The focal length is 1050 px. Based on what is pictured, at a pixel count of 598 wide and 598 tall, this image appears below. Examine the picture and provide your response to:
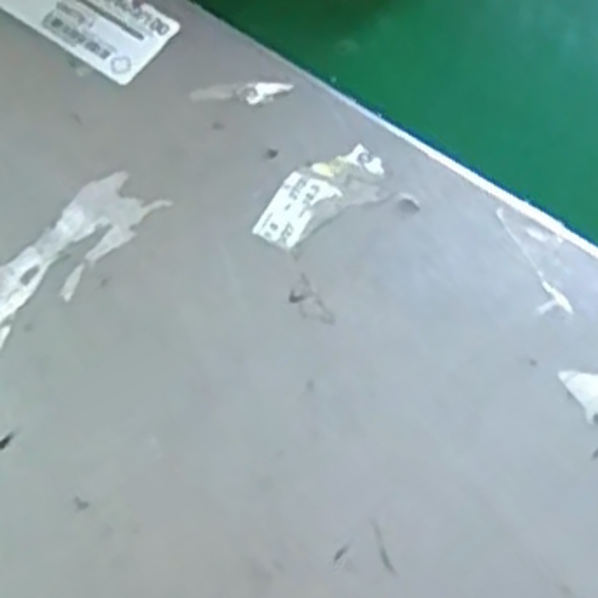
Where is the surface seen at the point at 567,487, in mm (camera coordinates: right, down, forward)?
(78, 55, 304)

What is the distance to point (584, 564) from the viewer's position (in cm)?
29.5

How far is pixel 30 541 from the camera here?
30.6cm

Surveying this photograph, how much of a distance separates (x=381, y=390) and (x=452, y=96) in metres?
0.127

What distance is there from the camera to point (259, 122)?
35.7cm

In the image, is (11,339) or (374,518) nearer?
(374,518)

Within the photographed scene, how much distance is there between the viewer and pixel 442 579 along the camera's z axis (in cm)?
29.5

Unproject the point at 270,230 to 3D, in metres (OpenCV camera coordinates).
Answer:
(-0.009, -0.022, 0.340)

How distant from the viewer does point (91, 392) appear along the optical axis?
325 mm

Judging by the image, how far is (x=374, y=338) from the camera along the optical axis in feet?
1.065

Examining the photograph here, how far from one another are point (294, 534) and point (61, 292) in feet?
0.352

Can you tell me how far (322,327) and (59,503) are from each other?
3.70 inches

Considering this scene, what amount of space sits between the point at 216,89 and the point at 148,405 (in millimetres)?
113

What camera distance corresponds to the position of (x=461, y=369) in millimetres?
318

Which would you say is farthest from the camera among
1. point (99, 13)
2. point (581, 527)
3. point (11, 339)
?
point (99, 13)

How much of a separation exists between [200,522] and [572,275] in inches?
5.39

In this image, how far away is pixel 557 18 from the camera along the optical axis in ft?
1.295

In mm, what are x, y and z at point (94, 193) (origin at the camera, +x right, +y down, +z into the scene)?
(-67, -34, 347)

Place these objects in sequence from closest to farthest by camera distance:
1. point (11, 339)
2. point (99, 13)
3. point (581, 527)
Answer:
point (581, 527)
point (11, 339)
point (99, 13)

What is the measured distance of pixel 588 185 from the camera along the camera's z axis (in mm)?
372

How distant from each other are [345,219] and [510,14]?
120 millimetres

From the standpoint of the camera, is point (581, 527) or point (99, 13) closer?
point (581, 527)

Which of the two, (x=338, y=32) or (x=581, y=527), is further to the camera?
(x=338, y=32)
